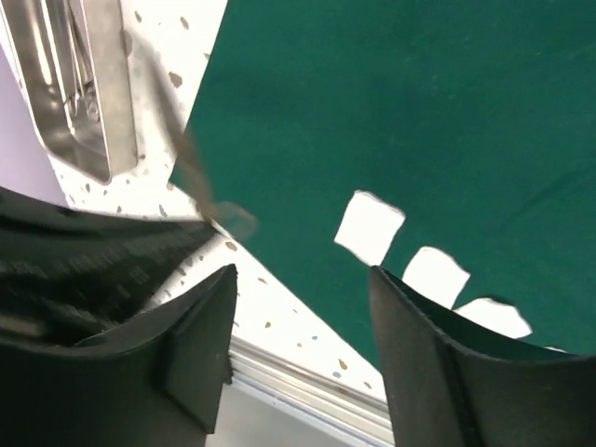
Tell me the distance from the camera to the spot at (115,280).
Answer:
19.3cm
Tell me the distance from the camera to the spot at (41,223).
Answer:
17.5cm
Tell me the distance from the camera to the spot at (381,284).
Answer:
13.0cm
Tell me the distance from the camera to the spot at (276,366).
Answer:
53.8cm
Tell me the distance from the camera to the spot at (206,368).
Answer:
10.3cm
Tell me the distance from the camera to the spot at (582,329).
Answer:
28.2cm
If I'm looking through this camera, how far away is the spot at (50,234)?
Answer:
17.5cm
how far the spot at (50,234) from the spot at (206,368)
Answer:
12.5cm
